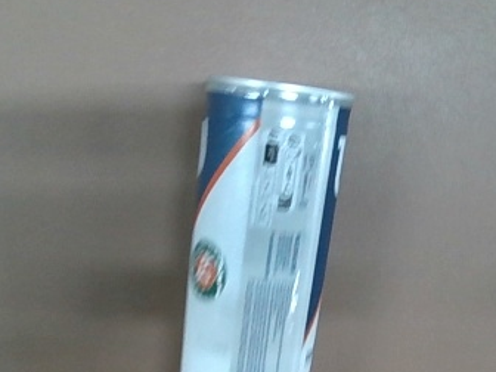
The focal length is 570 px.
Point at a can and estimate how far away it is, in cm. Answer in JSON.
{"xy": [273, 139], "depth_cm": 26.7}
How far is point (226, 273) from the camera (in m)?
0.287
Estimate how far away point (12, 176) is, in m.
0.335
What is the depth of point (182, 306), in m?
0.359
